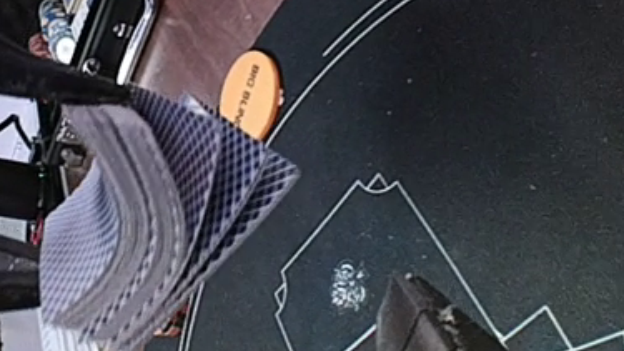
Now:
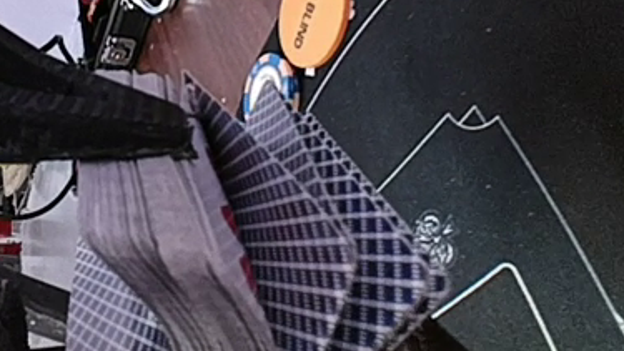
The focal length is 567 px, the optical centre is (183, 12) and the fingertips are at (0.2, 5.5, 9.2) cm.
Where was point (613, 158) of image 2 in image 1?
[486, 209]
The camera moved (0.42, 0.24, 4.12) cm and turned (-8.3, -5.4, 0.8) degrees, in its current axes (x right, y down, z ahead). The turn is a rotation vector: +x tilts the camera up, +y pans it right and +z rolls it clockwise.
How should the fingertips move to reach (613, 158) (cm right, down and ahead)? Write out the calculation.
Match in image 1: (486, 209)
Lens distortion: too large to triangulate
Depth by eye ≈ 10.5 cm
Right of the camera ≈ 10.3 cm
Down from the camera ≈ 3.5 cm
From the fingertips = (right, down, depth) - fingertips = (10.3, 3.5, 10.5) - (0.2, 5.5, 9.2) = (10.1, -2.0, 1.3) cm
Between the fingers? no
